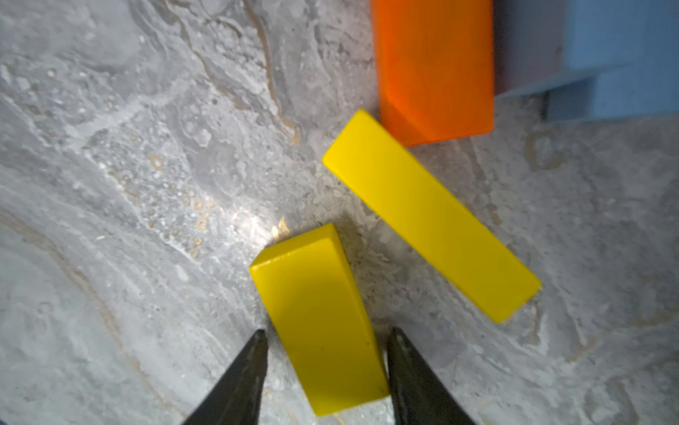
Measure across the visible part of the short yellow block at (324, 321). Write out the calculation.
Physical size ≈ 3.1 cm
Opposite edges: (280, 339), (364, 307)
Size in the image = √((364 - 280)² + (339 - 307)²) = 90 px
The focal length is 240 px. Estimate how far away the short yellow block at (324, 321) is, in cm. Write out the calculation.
Depth = focal length · physical size / size in the image = 240 · 3.1 / 90 = 8.3 cm
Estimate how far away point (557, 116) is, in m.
0.072
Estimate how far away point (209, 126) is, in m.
0.084
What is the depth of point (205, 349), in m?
0.103
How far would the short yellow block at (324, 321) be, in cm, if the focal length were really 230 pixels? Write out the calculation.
Depth = focal length · physical size / size in the image = 230 · 3.1 / 90 = 7.9 cm
